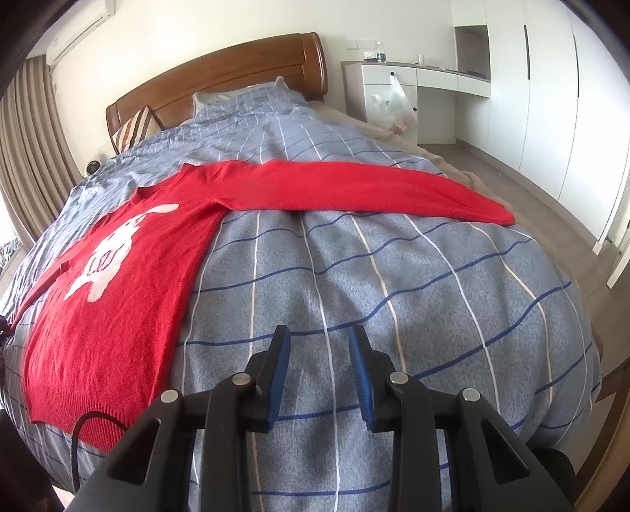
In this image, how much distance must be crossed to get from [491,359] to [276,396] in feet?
0.364

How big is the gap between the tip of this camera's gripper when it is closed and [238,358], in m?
0.054

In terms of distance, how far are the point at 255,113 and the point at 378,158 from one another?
0.951m

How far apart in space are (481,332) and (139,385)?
21.8 centimetres

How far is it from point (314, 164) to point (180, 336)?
0.262 m

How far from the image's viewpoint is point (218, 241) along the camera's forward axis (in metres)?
0.232

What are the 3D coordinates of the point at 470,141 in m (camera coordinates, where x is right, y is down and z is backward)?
(1.368, -1.170, -1.654)

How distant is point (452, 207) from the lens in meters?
0.200

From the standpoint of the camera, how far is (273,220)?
232 millimetres

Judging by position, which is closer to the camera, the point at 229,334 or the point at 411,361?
the point at 411,361

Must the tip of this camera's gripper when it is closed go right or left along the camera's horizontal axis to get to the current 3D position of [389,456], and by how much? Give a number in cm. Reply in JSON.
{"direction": "right", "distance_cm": 3.3}

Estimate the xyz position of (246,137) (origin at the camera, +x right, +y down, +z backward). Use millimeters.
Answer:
(-198, -362, -565)

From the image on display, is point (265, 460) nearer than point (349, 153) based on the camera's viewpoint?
Yes

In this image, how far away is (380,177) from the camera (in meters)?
0.255

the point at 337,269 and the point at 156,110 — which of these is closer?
the point at 337,269

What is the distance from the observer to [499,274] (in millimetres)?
131

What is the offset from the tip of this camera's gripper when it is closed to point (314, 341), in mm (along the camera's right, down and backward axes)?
(-4, 6, -13)

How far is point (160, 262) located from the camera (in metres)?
0.208

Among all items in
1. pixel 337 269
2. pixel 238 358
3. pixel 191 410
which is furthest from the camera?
pixel 337 269

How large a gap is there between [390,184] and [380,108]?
1.404 m

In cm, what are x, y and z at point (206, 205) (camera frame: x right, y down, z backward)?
(-14.3, -8.2, -27.4)

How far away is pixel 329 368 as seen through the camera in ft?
0.428

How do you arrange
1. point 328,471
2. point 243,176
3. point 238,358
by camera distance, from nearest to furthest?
1. point 328,471
2. point 238,358
3. point 243,176

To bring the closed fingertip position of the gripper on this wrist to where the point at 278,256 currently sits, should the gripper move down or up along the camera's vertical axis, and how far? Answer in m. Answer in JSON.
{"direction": "up", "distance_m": 0.049}

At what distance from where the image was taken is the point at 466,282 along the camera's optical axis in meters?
0.135

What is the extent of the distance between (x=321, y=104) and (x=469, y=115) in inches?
54.46

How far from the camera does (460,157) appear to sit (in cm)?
163.5
